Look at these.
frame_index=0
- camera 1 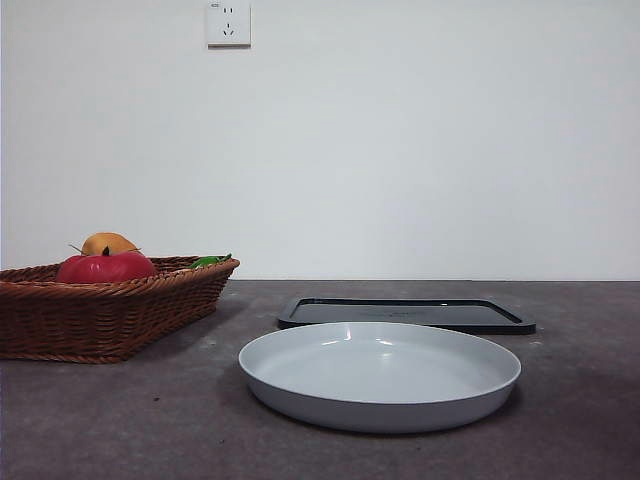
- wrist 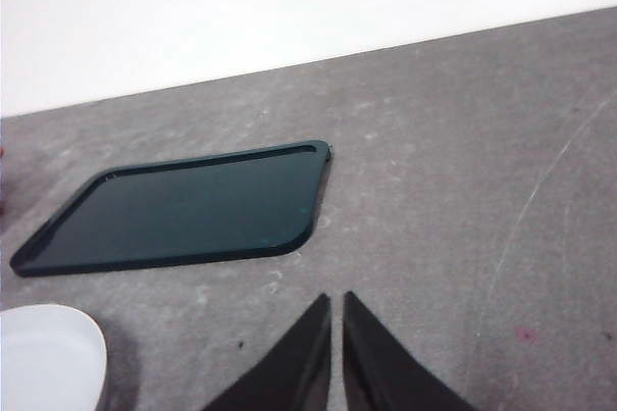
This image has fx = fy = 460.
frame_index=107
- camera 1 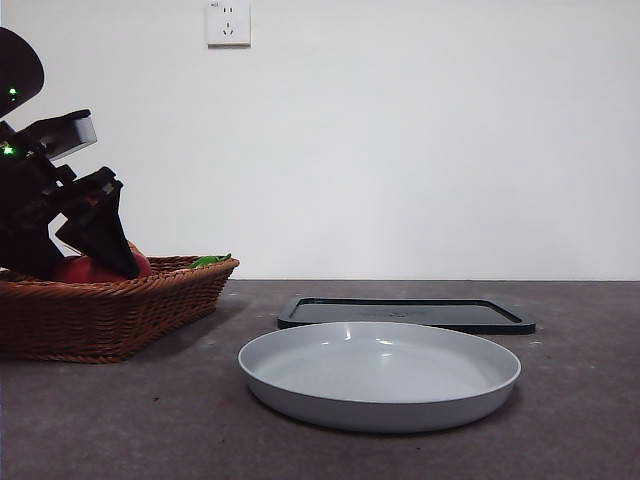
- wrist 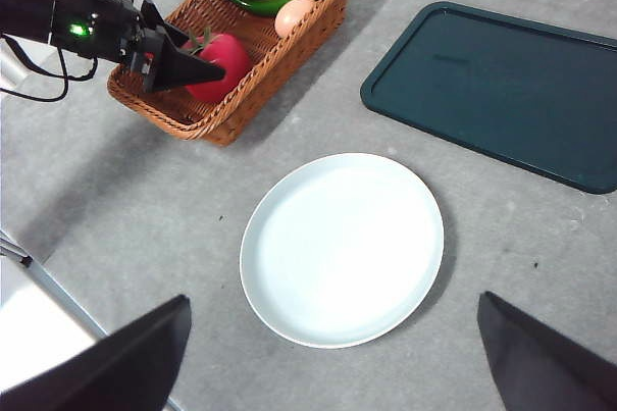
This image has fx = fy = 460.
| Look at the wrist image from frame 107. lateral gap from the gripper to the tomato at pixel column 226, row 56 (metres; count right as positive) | -0.117 |
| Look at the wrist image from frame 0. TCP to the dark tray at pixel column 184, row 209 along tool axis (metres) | 0.276 |
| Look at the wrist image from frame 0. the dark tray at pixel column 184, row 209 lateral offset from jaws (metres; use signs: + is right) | -0.135 |
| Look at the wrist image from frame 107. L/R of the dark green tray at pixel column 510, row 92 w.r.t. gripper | right |
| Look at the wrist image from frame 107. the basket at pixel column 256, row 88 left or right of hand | left |
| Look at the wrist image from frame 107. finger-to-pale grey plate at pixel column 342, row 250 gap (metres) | 0.290 |
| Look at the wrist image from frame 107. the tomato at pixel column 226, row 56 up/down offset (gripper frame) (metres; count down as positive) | -0.034 |
